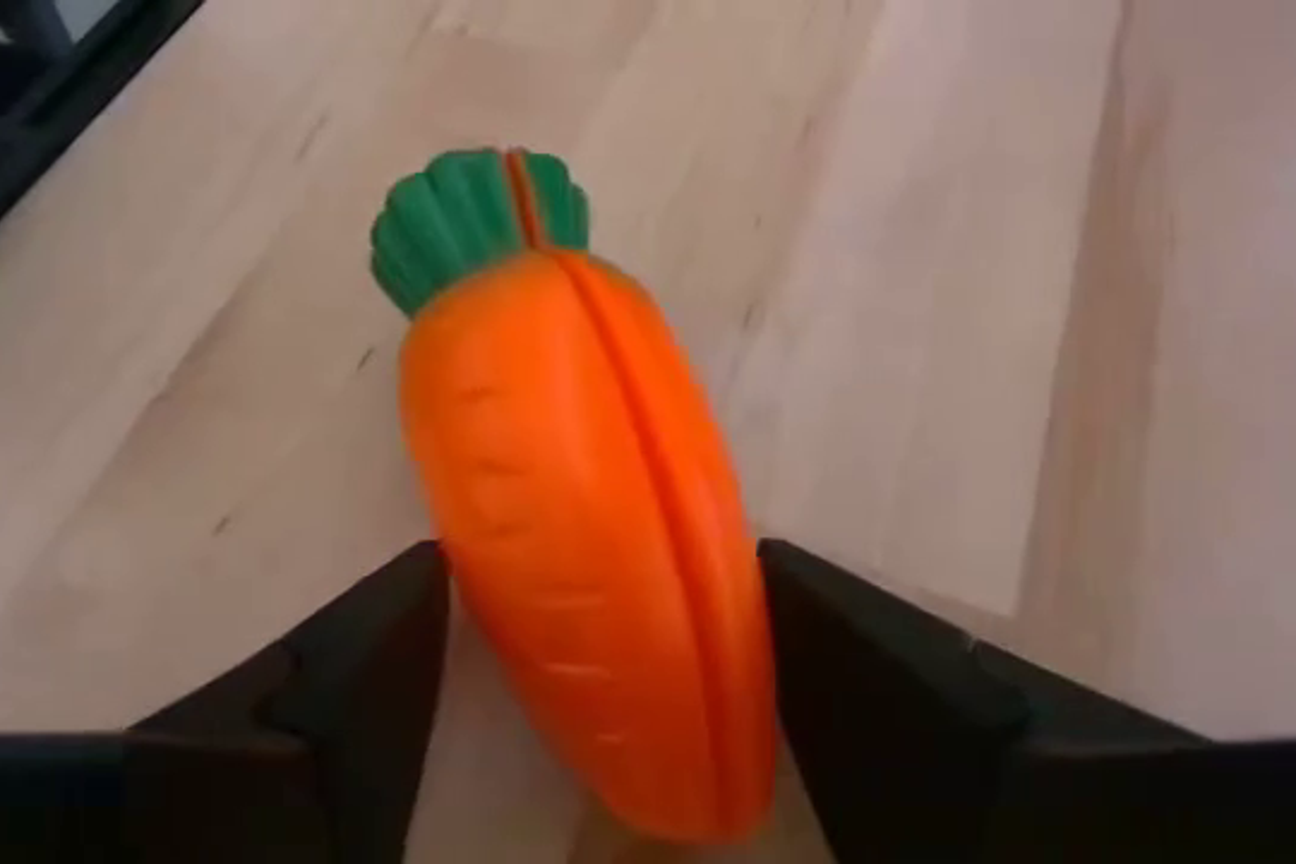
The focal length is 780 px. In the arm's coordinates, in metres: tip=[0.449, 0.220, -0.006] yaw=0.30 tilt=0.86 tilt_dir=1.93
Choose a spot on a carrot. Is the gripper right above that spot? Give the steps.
Carrot: at (582, 519)
Going straight down, the gripper lands at: (614, 572)
Offset right in the image ≈ -0.004 m
Offset up in the image ≈ -0.003 m
Image right, in the arm's axes = (cos(yaw), sin(yaw)) = (cos(0.30), sin(0.30)) = (0.955, 0.296)
Image up, in the arm's axes = (-sin(yaw), cos(yaw)) = (-0.296, 0.955)
Move = offset right × image right + offset up × image up = -0.004 × (0.955, 0.296) + (-0.003) × (-0.296, 0.955) = (-0.003, -0.004) m
Goal = tip + move = (0.449, 0.220) + (-0.003, -0.004) = (0.446, 0.216) m
Distance to move = √((-0.003)² + (-0.004)²) = 0.005 m
Lined up (within 0.02 m)? 0.005 < 0.02, so yes
